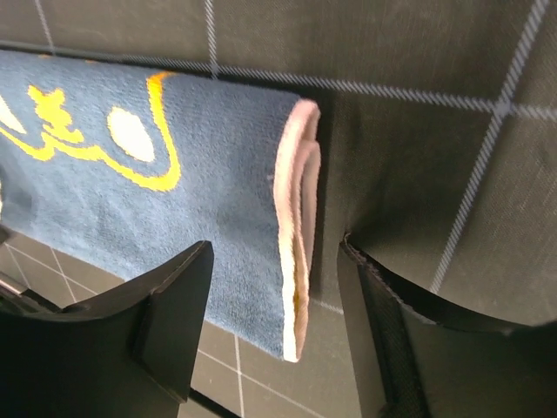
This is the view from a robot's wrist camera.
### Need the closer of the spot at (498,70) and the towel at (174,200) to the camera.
The spot at (498,70)

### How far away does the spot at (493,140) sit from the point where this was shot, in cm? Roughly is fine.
10 centimetres

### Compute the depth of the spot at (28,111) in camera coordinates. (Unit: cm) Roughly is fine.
18 centimetres

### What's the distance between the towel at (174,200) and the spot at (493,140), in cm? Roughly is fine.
13 centimetres

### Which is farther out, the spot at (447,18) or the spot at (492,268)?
The spot at (492,268)

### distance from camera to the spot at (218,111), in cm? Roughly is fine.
12 centimetres

